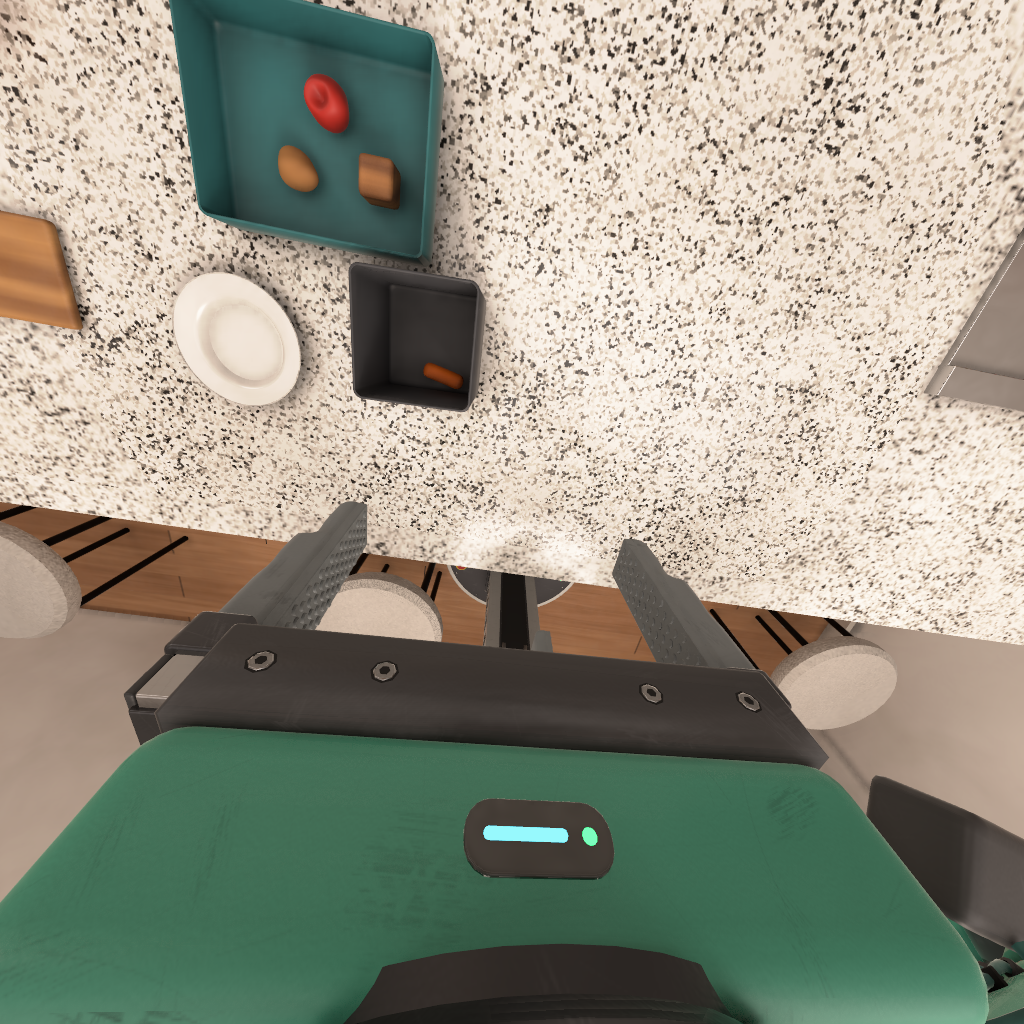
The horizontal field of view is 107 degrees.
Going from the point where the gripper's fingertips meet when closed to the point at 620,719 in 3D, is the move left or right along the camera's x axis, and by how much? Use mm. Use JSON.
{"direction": "right", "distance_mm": 26}

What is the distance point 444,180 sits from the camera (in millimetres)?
438

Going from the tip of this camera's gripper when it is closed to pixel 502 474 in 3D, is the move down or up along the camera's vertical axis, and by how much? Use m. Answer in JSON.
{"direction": "up", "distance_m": 0.072}

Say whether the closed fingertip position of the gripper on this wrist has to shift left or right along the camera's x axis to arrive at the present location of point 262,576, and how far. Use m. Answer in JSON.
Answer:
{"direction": "left", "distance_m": 0.062}

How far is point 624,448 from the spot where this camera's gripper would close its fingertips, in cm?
46.2

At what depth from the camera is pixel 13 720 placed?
1.414 metres

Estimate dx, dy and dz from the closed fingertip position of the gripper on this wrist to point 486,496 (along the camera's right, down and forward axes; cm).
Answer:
(-3.5, -3.8, 44.2)

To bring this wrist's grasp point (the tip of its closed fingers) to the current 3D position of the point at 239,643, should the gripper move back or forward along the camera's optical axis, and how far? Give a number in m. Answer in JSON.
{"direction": "back", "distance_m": 0.098}

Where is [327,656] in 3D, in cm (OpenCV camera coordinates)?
(-3.3, 2.6, 6.7)

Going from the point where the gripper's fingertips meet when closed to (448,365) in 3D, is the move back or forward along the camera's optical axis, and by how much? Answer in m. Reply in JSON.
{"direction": "forward", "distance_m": 0.356}

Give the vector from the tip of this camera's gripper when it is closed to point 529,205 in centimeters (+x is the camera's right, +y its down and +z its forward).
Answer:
(2.8, -38.3, 28.4)

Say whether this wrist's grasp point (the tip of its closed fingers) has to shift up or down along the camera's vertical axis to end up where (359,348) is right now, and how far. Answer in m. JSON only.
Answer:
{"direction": "up", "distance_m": 0.192}

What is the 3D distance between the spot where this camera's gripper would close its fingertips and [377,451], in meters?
0.468

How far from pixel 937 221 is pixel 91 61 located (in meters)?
0.980

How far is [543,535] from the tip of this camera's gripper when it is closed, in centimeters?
47.8

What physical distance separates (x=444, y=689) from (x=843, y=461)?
0.756 metres

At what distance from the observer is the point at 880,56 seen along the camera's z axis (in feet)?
1.307

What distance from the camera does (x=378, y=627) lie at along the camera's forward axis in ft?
4.031

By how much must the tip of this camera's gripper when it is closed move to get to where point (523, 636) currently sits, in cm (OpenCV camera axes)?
(4.3, 38.0, 100.8)

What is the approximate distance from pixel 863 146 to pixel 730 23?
0.202 meters
